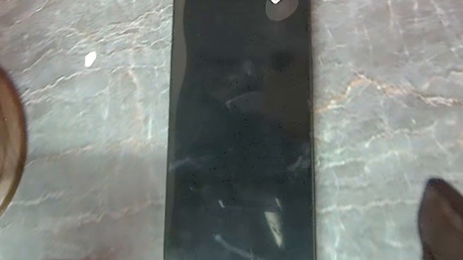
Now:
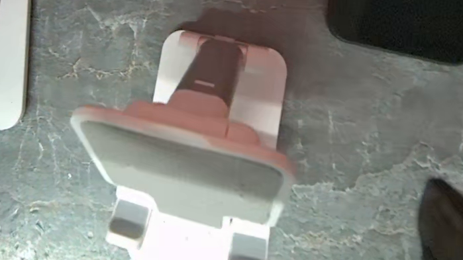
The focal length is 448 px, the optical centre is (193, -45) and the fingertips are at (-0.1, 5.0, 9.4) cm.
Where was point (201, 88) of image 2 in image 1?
out of view
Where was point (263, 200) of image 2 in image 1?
out of view
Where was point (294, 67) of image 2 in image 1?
out of view
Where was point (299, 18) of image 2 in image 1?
[140, 259]
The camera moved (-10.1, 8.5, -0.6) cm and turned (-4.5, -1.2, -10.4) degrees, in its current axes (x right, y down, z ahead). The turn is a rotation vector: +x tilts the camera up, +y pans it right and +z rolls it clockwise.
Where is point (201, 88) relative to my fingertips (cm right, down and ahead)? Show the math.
Same point in image 1: out of view, so can't triangulate
Depth ≈ 15.7 cm
Right of the camera ≈ 0.3 cm
Down from the camera ≈ 4.4 cm
From the fingertips = (right, down, depth) - fingertips = (0.3, 4.4, 15.7) - (-0.1, 5.0, 9.4) = (0.4, -0.6, 6.3) cm
Would the fingertips close on that exact spot? no
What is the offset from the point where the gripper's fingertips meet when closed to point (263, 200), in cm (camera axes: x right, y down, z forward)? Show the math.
Same point in image 1: out of view, so can't triangulate
Depth ≈ 12.6 cm
Right of the camera ≈ 2.0 cm
Down from the camera ≈ 6.5 cm
From the fingertips = (right, down, depth) - fingertips = (2.0, 6.5, 12.6) - (-0.1, 5.0, 9.4) = (2.1, 1.5, 3.2) cm
Would the fingertips close on that exact spot? no
